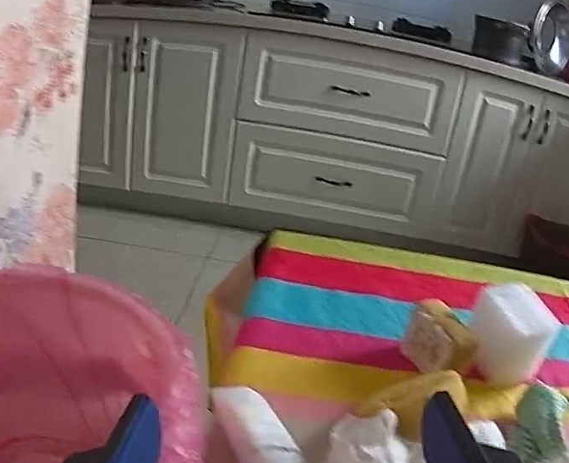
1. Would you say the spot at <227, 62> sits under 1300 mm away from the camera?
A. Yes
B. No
B
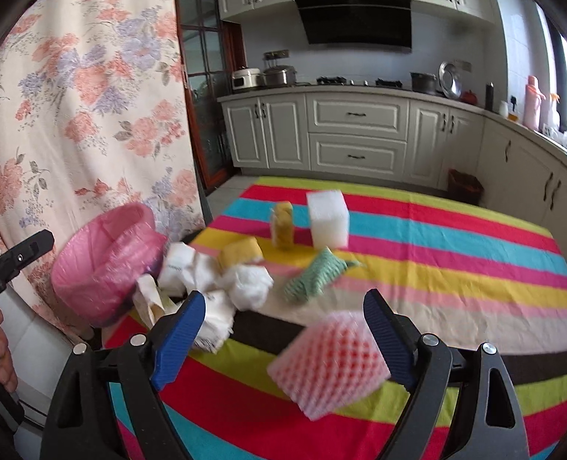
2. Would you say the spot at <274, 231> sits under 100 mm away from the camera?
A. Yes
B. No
B
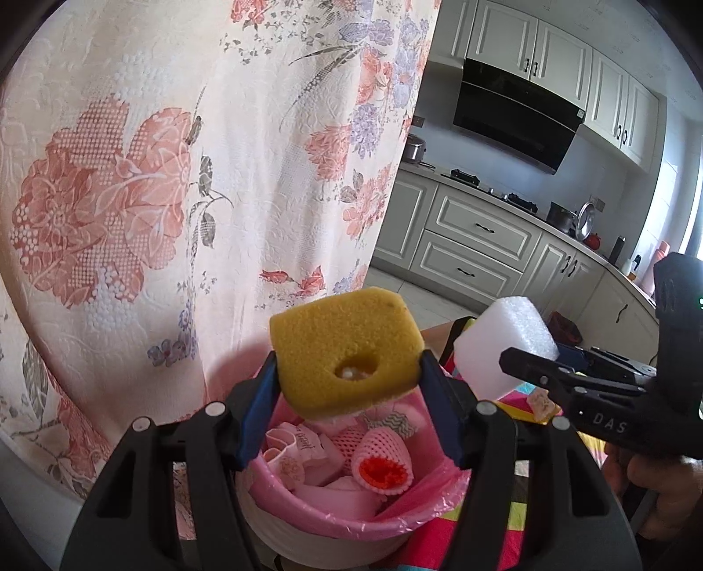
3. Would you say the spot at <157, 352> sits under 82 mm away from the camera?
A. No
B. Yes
A
